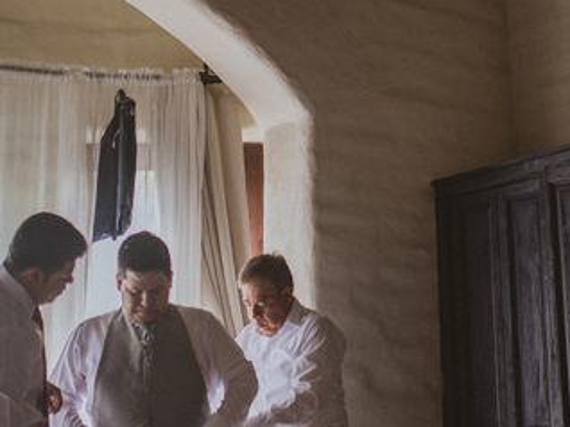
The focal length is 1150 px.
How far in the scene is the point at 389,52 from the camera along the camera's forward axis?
560 centimetres

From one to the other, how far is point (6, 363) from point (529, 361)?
2.35m

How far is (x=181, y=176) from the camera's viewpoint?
580 centimetres

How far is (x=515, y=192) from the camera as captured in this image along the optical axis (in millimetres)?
5143

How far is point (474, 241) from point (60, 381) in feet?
6.98

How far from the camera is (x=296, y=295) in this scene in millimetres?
5235

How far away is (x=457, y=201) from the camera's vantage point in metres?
5.46

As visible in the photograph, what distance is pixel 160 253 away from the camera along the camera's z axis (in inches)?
156

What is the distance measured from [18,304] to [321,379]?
3.99 feet

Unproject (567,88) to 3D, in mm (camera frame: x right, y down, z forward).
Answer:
(1421, -625, 5705)

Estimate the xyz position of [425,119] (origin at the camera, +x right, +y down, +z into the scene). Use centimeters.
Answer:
(69, -46, 565)

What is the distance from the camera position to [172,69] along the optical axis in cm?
598

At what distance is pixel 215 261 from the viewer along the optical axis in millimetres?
5830

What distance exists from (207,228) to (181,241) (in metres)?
0.18

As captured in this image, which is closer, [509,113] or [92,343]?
[92,343]

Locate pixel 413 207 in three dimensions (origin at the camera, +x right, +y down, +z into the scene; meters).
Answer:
(0.62, -0.03, 5.53)

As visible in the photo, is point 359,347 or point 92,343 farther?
point 359,347

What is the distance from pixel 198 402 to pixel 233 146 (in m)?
2.19

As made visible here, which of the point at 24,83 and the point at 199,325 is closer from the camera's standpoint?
the point at 199,325

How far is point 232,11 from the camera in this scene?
5.11 meters

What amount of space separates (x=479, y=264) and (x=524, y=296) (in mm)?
339
